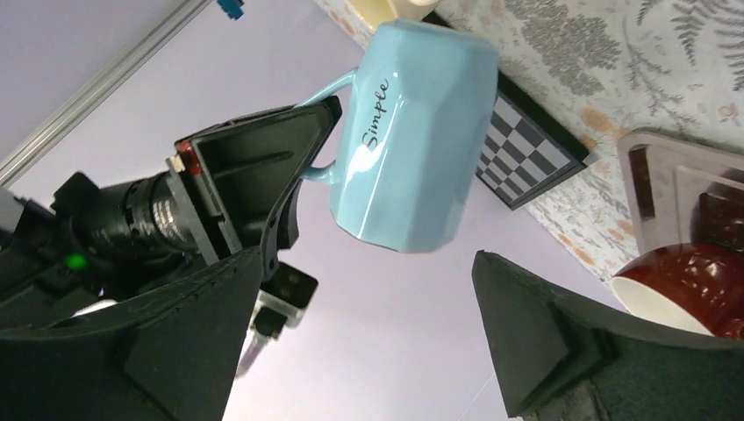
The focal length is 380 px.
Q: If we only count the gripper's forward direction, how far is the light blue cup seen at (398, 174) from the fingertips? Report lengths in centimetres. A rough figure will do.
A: About 5 cm
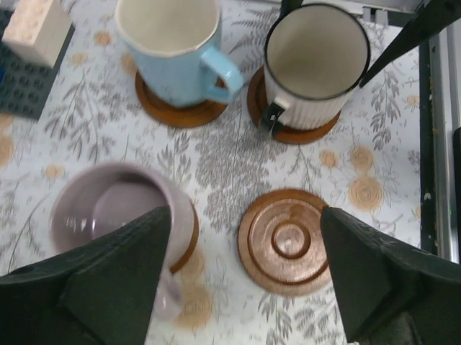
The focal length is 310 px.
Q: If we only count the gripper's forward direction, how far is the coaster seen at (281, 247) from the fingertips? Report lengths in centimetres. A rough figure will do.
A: About 7 cm
